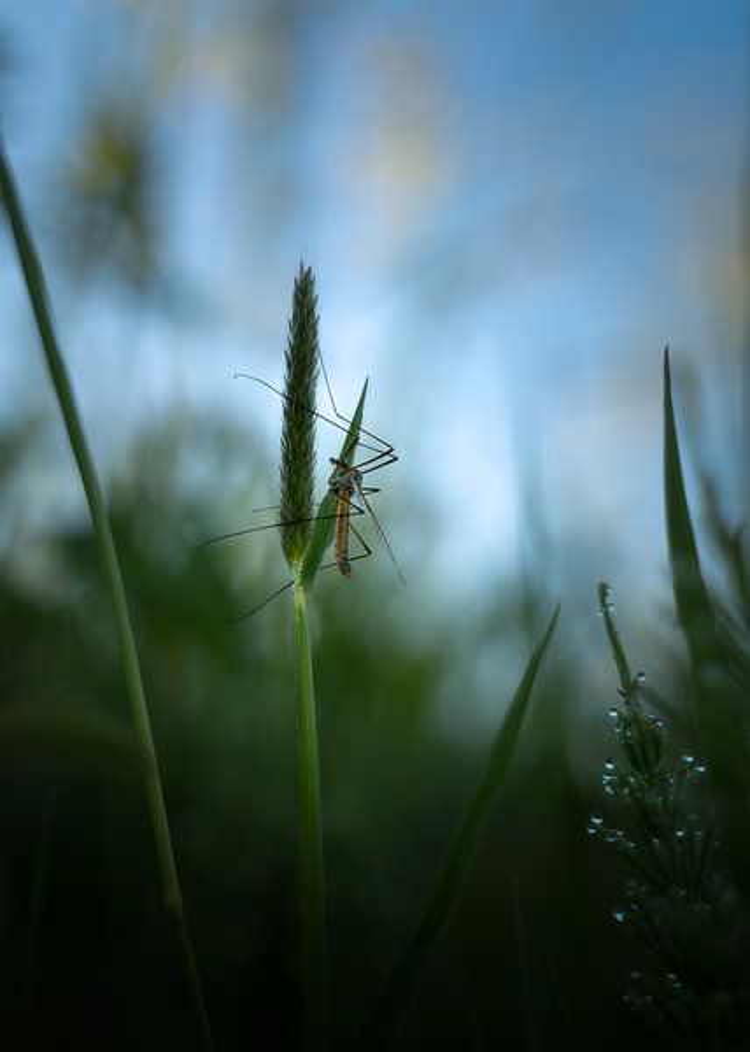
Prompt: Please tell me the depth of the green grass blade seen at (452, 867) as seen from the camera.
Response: 234 millimeters

